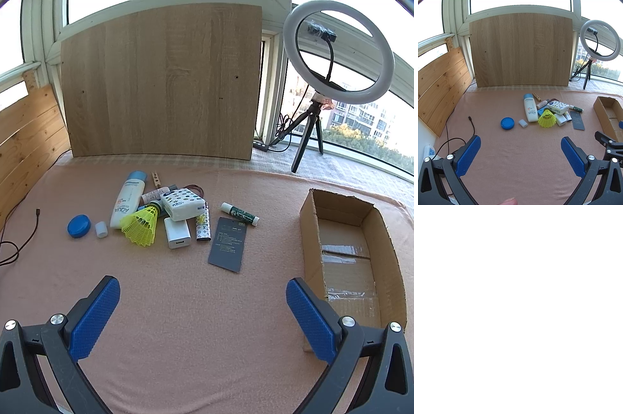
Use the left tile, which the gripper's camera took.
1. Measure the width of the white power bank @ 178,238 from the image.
4 centimetres
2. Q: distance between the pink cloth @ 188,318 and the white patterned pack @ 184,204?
16 centimetres
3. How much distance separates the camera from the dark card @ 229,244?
31 centimetres
